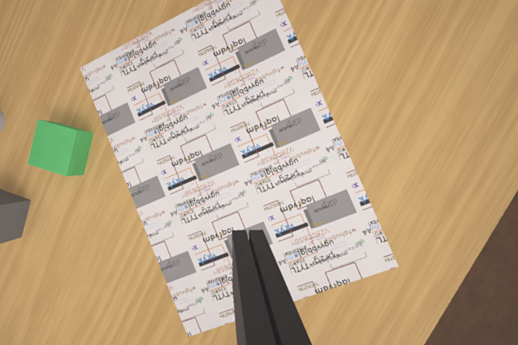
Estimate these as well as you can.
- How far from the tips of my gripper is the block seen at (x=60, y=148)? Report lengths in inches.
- 9.9 in
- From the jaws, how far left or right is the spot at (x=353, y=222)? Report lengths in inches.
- Right by 4.3 in
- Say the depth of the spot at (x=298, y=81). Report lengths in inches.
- 11.1 in
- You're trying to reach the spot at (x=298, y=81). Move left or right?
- Right
